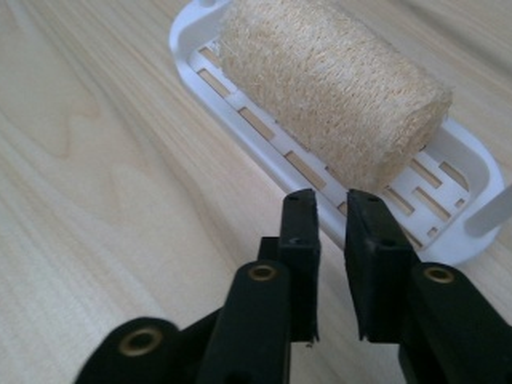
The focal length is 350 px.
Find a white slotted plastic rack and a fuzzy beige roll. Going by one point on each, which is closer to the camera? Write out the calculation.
White slotted plastic rack: pixel (450, 181), depth ≈ 14.4 cm
Fuzzy beige roll: pixel (359, 103), depth ≈ 10.7 cm
Comparison: 10.7 < 14.4
Closer to the camera: fuzzy beige roll
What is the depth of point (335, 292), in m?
0.127
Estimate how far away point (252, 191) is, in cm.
14.4
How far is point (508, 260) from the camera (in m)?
0.132
